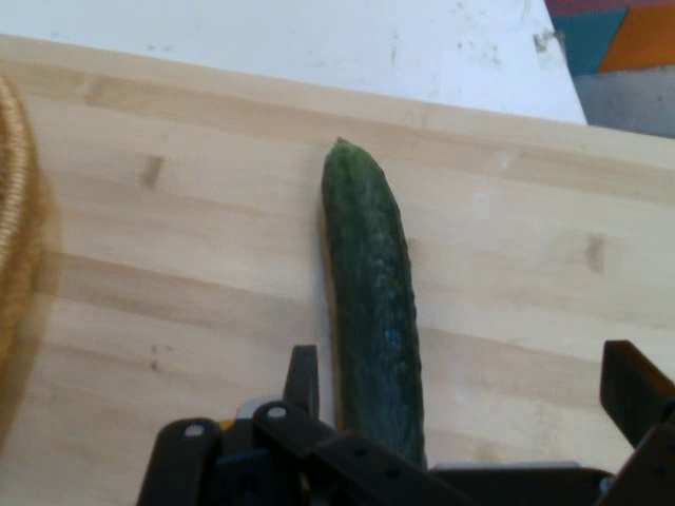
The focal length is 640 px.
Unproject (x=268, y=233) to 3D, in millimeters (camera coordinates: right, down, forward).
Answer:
(-39, -10, 353)

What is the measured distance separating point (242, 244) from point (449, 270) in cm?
11.4

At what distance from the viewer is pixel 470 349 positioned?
322 millimetres

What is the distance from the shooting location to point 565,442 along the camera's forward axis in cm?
30.3

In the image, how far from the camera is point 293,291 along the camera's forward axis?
0.34m

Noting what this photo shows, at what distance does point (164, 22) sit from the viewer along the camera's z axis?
1.449ft

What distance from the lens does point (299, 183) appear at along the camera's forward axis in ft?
1.20

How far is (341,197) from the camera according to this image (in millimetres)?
318

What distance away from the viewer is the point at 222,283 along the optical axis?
0.34m

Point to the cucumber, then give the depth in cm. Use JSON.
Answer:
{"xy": [367, 306], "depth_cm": 29.1}

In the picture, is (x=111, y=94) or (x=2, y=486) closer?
(x=2, y=486)

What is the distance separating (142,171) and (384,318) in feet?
0.58

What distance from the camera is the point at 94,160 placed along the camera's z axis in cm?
37.8

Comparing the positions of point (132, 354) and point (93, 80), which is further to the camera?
point (93, 80)

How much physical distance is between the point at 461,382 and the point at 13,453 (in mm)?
219

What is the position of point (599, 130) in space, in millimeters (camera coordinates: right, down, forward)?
(152, -71, 373)

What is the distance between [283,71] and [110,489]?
10.61 inches

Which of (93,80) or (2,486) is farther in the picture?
(93,80)
